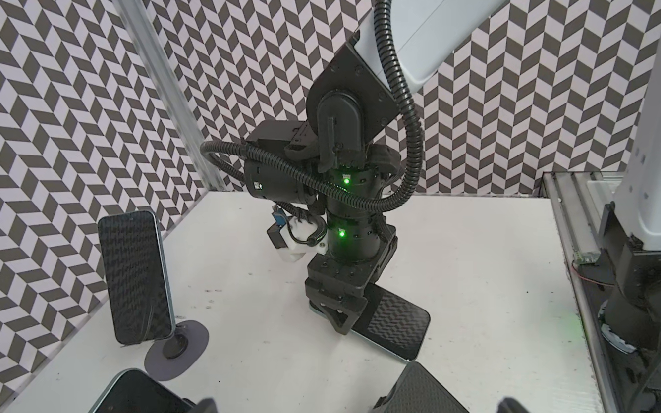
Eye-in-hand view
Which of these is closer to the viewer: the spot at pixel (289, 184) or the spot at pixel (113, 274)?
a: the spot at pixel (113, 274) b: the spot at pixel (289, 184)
b
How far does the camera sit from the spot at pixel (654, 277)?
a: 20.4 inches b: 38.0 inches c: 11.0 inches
c
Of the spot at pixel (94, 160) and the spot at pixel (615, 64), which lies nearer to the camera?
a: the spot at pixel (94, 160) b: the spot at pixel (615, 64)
b
